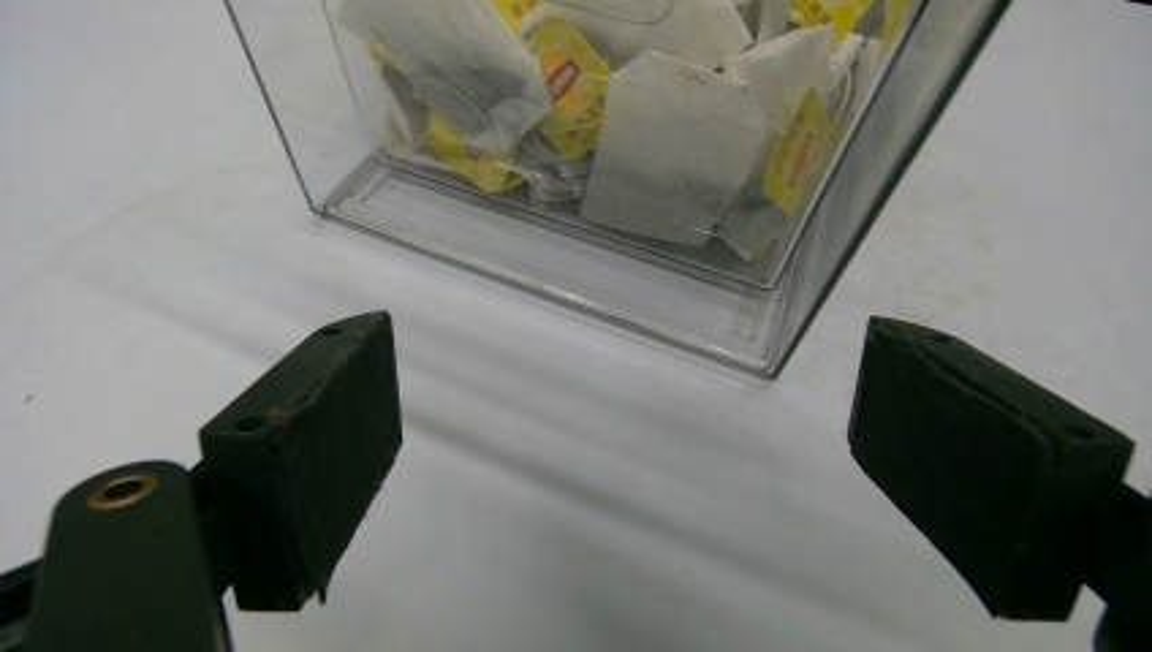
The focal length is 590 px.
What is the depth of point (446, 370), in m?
0.164
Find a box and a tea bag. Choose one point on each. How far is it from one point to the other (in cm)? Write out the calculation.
Box: at (721, 305), depth ≈ 17.9 cm
Tea bag: at (683, 134), depth ≈ 14.6 cm
Gap across the image ≈ 4.5 cm
Depth gap = 17.9 − 14.6 = 3.3 cm
Straight-line distance = √(gap across the image² + depth gap²) = √(4.5² + 3.3²) = 5.6 cm
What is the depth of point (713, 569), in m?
0.136
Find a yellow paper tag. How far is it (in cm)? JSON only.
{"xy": [577, 74], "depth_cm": 15.1}
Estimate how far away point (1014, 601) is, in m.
0.068
